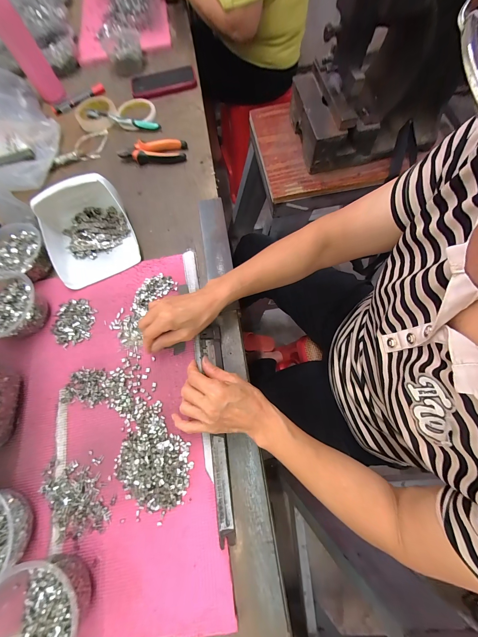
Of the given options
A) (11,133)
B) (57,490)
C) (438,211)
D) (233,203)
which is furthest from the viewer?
(233,203)

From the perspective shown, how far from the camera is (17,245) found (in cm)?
45.3

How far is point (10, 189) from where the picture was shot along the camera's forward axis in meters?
0.496

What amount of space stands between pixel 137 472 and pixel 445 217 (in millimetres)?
462

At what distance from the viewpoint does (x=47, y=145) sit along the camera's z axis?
57.0 cm

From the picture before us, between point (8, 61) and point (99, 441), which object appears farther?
point (8, 61)

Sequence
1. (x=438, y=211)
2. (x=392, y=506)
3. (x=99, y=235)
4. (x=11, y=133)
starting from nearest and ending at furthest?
(x=438, y=211)
(x=392, y=506)
(x=99, y=235)
(x=11, y=133)

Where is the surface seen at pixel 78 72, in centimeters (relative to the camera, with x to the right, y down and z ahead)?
(-44.6, -68.6, 68.0)

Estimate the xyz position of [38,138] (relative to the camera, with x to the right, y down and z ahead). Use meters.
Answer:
(-0.474, -0.425, 0.576)

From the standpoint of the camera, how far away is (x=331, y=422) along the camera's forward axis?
0.568 metres

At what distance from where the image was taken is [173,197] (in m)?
0.517

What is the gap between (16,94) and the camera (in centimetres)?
59.7

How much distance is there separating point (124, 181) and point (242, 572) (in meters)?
0.709

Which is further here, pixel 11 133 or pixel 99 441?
pixel 11 133

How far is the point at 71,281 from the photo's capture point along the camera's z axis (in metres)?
0.440

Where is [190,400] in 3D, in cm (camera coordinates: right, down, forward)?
(-6.4, 10.9, 32.3)

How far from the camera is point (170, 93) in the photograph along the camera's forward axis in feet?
2.056

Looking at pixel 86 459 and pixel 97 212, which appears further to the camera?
pixel 97 212

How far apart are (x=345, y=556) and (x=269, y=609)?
0.985ft

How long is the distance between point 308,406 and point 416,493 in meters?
0.311

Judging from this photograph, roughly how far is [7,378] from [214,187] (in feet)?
1.624

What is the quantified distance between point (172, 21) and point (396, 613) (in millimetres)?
1417

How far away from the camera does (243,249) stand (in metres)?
0.651
